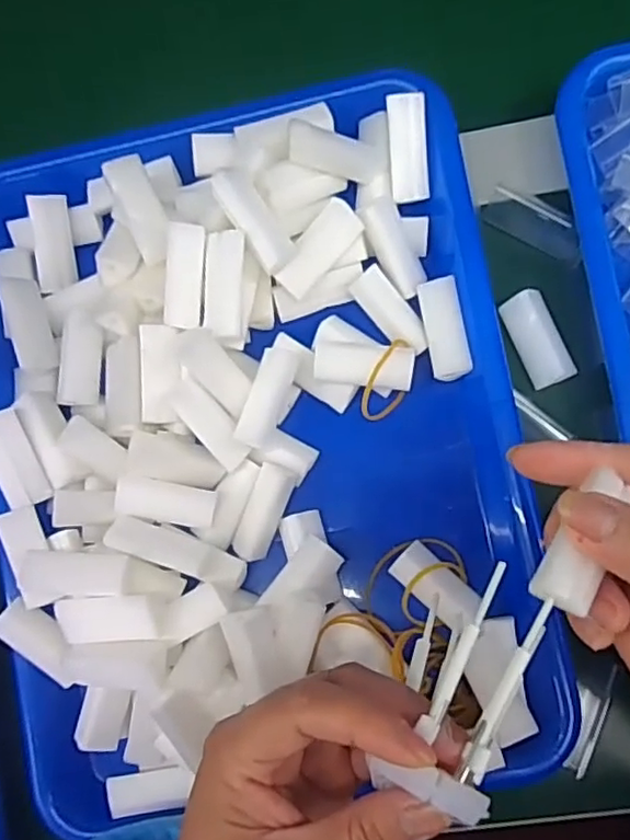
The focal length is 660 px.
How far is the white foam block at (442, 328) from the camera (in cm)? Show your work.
Endpoints: (433, 279), (455, 380)
Real size: about 4.9 cm
Size in pixels = sqrt((455 - 433)^2 + (380 - 279)^2) = 103 px
Distance from the camera = focal length * real size / size in pixels = 660 * 4.9 / 103 = 31.4 cm
